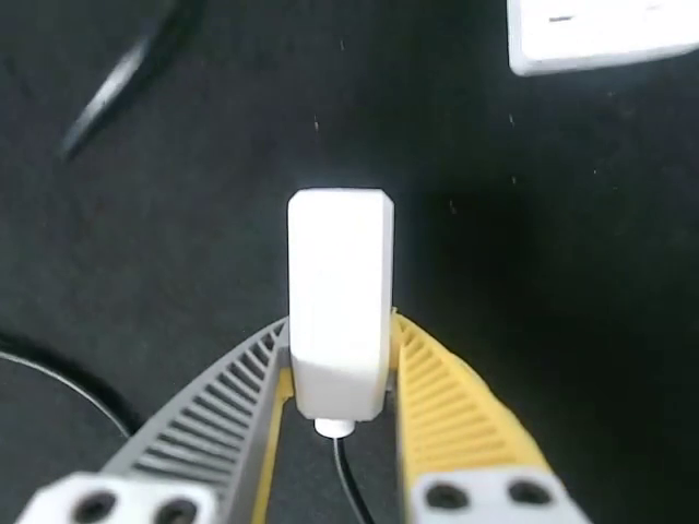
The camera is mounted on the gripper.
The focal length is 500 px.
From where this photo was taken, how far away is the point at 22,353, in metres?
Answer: 0.175 m
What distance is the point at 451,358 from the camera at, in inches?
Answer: 4.2 in
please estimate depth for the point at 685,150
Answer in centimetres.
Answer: 13.7 cm
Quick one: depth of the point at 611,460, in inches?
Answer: 5.6 in
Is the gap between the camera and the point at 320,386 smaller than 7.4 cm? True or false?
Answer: false
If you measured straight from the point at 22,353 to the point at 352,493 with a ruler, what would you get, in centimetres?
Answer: 12.4 cm
